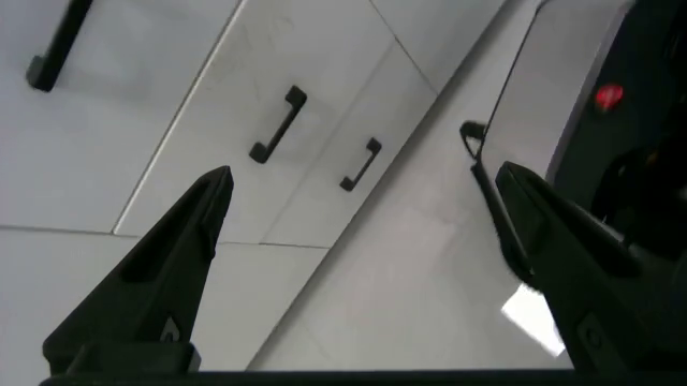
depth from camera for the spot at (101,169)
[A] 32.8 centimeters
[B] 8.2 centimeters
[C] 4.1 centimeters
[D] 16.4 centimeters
A
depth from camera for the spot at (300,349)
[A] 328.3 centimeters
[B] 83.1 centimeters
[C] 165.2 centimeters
B
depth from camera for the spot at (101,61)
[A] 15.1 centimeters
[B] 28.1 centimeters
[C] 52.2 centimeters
B
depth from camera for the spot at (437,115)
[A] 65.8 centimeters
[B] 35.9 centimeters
A
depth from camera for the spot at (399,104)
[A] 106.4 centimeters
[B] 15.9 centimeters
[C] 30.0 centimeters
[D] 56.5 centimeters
D
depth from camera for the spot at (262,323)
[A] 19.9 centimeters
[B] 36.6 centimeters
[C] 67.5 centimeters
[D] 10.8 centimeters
C
